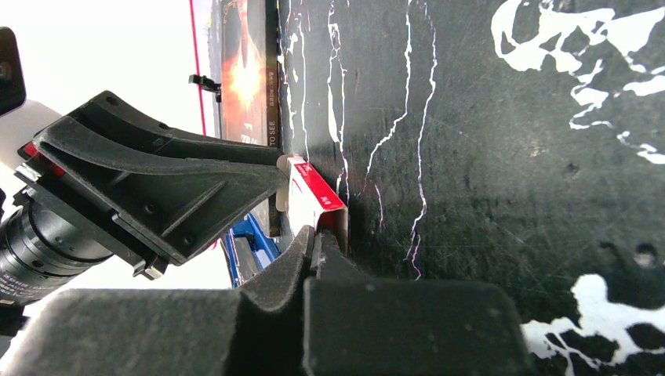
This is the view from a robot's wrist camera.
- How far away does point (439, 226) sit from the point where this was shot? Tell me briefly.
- About 9.6 centimetres.
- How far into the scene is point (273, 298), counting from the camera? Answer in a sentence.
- I'd estimate 7.1 centimetres.
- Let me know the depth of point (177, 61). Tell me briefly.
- Somewhere near 52.8 centimetres.
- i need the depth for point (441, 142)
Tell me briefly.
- 9.3 centimetres from the camera.
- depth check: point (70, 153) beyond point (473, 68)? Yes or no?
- Yes
